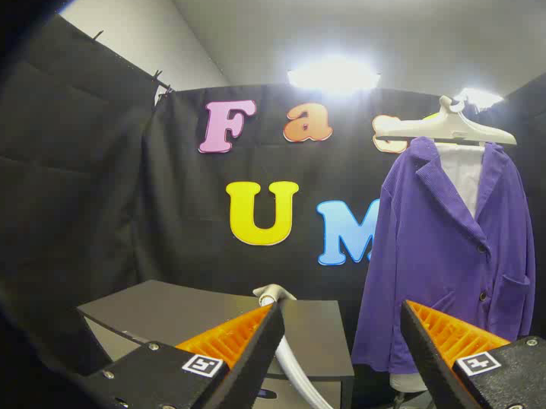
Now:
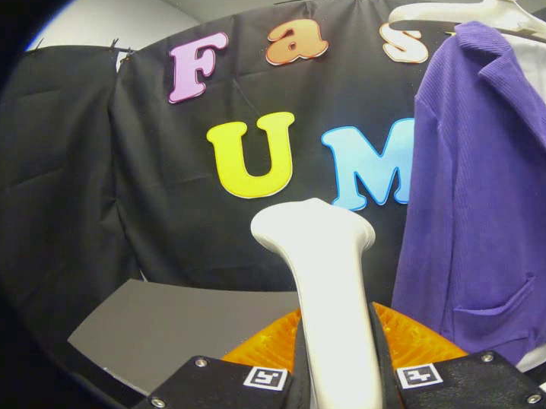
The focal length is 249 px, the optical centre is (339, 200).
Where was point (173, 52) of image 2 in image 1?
[208, 106]
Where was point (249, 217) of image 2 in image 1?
[249, 259]
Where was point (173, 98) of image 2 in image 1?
[202, 148]
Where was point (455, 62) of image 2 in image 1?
[405, 165]
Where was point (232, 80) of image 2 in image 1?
[254, 145]
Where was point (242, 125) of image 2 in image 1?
[257, 186]
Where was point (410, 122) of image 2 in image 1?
[378, 201]
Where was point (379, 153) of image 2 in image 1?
[359, 223]
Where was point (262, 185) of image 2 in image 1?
[265, 236]
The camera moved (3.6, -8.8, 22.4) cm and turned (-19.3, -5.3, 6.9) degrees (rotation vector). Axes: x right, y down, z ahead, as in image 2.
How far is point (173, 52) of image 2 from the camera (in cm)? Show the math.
Match in image 1: (208, 106)
Lens distortion: too large to triangulate
Depth by eye ≈ 64.9 cm
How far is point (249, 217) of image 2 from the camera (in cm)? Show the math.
Match in image 1: (249, 259)
Lens distortion: too large to triangulate
Depth by eye ≈ 80.6 cm
